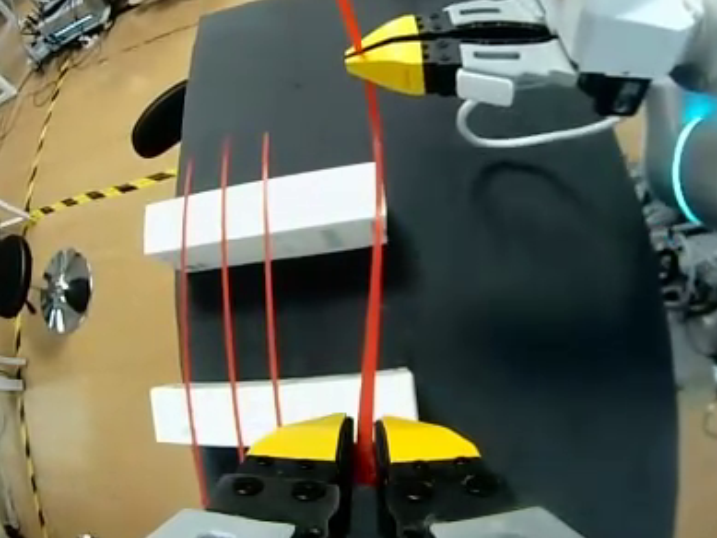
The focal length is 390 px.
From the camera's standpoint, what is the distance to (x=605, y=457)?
408mm

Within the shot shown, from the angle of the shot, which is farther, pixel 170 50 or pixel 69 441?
pixel 170 50

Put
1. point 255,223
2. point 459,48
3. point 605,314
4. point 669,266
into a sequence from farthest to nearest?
point 669,266 → point 605,314 → point 255,223 → point 459,48

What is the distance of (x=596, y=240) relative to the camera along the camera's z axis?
1.544 feet

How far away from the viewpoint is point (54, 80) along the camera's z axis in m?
1.70

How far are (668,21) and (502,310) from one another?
39.2cm

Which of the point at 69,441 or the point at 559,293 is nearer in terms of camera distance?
the point at 559,293

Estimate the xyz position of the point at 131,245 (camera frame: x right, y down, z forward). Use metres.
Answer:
(-0.916, -0.083, 1.388)

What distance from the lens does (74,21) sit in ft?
5.03

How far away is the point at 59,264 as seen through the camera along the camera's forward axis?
139.4 cm

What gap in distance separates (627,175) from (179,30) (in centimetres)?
211.2

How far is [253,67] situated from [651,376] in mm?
786

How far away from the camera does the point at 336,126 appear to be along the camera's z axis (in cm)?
53.8

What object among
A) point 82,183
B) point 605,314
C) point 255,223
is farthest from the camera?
point 82,183

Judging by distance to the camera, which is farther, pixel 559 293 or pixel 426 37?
pixel 559 293

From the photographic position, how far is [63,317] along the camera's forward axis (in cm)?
134.7

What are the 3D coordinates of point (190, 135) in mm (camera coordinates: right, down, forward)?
(-270, -211, 559)

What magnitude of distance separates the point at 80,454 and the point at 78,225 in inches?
40.09

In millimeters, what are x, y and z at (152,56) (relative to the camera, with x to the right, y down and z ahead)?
(-1093, -1094, 1612)

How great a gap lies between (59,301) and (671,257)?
7.698 feet

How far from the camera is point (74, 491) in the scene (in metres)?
1.19

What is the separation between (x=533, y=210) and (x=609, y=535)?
0.50 m

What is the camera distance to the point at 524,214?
0.49m
